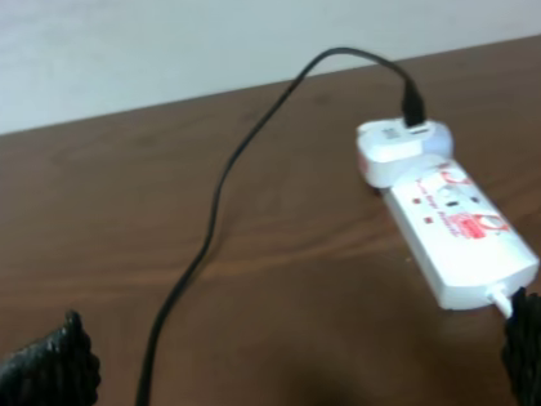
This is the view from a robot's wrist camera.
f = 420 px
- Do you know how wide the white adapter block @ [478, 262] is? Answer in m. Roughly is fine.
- The white adapter block @ [478, 262]: about 0.07 m.
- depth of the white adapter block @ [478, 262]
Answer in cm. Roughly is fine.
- I'd estimate 25 cm.
